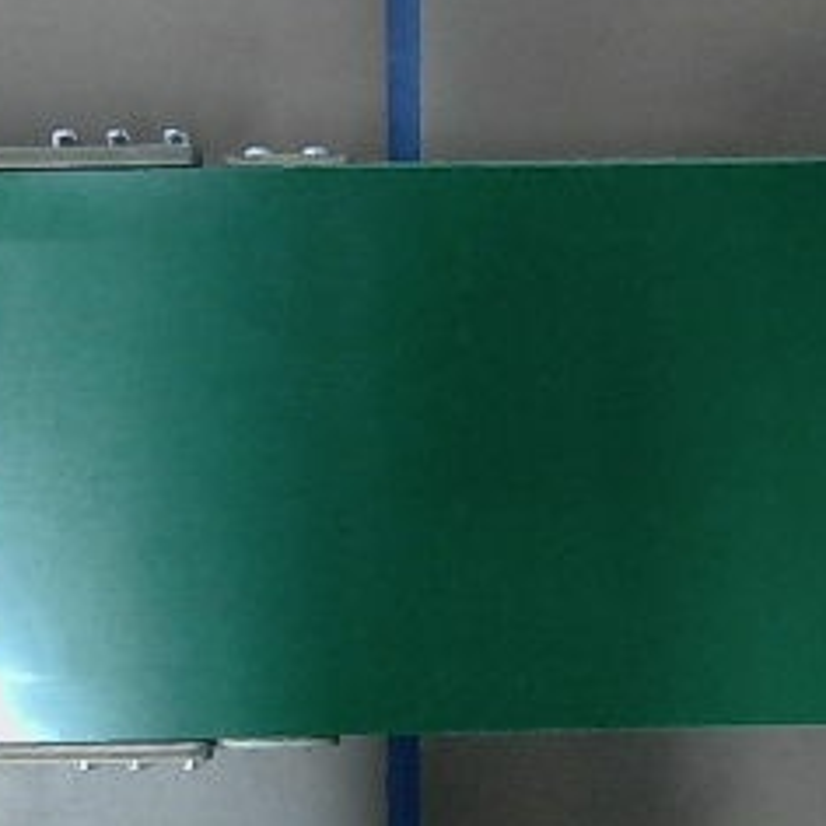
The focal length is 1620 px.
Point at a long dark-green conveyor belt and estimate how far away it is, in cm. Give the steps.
Pixel: (666, 446)
Edges: (650, 165), (658, 725)
Apparent size = sqrt((658 - 650)^2 + (725 - 165)^2) = 560 px
Physical size ≈ 14.5 cm
Distance = focal length * physical size / apparent size = 1620 * 14.5 / 560 = 41.9 cm
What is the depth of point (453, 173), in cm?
41.3
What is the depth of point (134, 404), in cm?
41.8
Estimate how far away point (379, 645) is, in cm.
42.4
